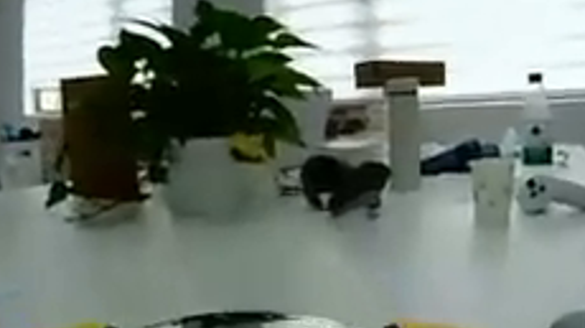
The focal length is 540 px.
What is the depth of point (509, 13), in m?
2.093
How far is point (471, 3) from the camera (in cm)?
218.6
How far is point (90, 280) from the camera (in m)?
0.522
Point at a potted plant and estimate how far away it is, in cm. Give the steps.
Position in the image: (214, 85)
Edge pixels: (191, 24), (259, 193)
Apparent span = √((259 − 191)² + (193 − 24)²) = 182 px
Physical span ≈ 31.8 cm
Distance from the camera = focal length × physical span / apparent span = 540 × 31.8 / 182 = 94.4 cm
